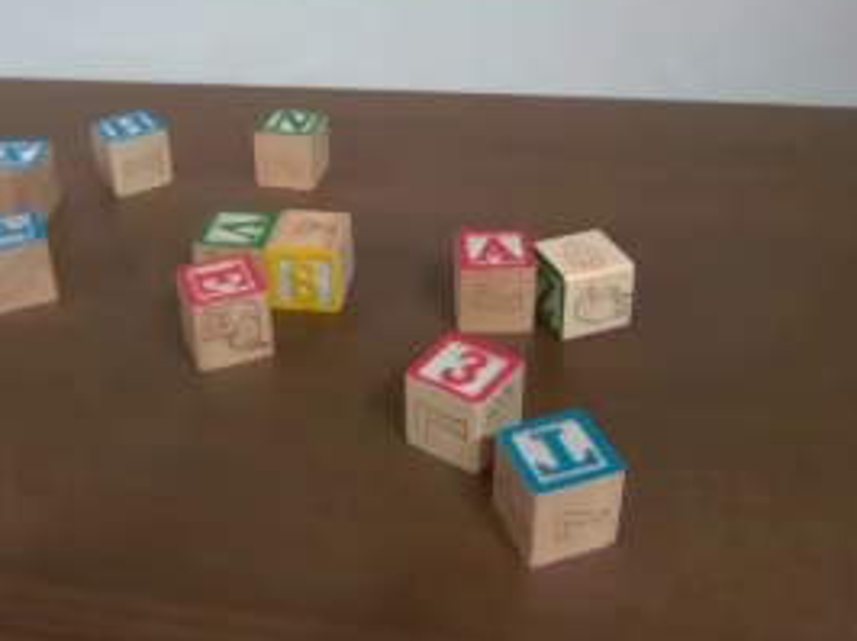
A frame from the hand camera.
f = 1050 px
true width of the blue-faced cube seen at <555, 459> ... 43 millimetres
